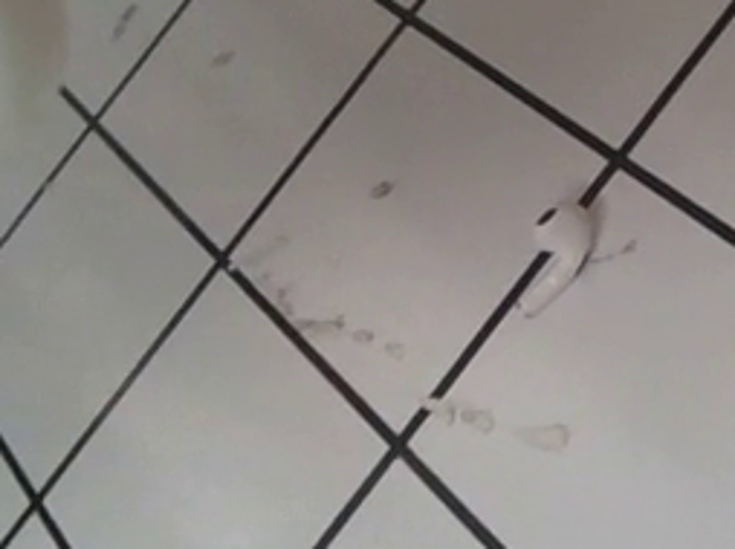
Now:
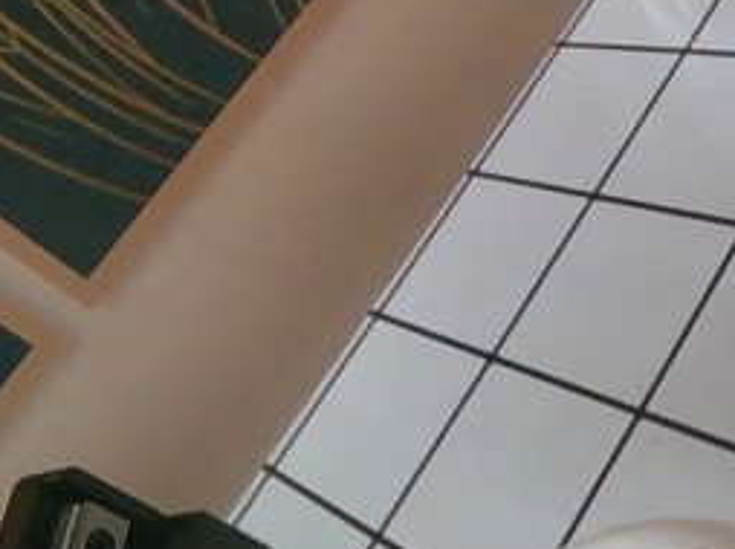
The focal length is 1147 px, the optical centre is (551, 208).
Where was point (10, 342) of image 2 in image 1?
out of view
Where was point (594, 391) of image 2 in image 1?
out of view
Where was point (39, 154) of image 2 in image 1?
out of view
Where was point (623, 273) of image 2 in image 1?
out of view
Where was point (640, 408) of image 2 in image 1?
out of view
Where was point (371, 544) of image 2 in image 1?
out of view
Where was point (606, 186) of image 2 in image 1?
out of view
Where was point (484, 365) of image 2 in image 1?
out of view
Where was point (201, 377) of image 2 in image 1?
out of view
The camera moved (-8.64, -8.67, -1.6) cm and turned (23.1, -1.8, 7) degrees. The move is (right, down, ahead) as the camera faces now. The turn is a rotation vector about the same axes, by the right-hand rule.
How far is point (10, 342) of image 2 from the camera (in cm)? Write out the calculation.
Same point in image 1: out of view, so can't triangulate
Estimated depth ≈ 58.6 cm
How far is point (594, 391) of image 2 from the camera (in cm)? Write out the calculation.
Same point in image 1: out of view, so can't triangulate
Estimated depth ≈ 51.4 cm
